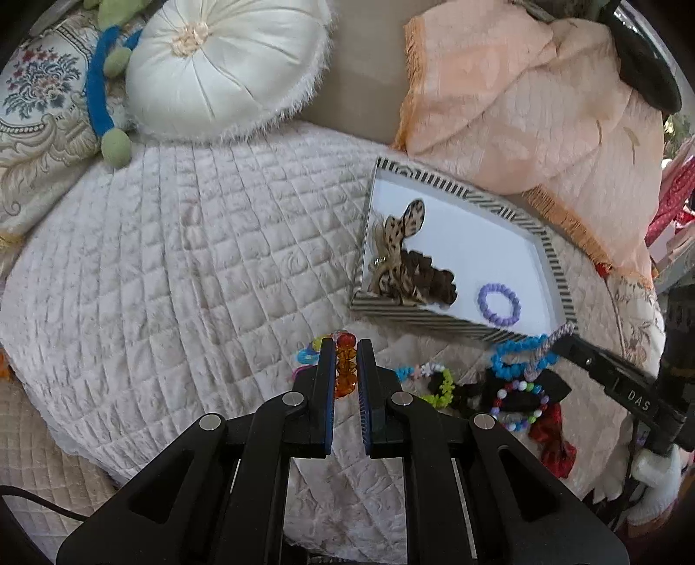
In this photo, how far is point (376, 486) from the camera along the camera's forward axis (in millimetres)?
169

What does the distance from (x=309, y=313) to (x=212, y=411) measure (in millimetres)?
122

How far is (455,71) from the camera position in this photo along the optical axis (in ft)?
0.986

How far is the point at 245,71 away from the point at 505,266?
1.538 feet

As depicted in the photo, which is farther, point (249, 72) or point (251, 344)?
point (249, 72)

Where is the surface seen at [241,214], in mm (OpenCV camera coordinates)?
(-118, -81, 286)

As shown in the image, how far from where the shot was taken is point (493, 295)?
30.2 cm

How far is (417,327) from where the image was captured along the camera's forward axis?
0.842 ft

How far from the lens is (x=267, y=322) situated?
8.93 inches

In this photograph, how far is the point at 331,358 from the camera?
10.3 cm

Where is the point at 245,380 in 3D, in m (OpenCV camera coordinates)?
(-0.079, 0.076, 0.194)

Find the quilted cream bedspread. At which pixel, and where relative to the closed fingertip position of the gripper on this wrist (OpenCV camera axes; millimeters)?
[182, 243], offset (-170, -79, 115)

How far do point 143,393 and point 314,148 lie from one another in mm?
401

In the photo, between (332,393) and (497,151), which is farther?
(497,151)

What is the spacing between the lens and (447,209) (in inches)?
14.57

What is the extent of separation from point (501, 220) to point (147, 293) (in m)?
0.494

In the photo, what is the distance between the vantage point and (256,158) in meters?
0.346

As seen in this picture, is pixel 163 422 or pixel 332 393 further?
pixel 163 422
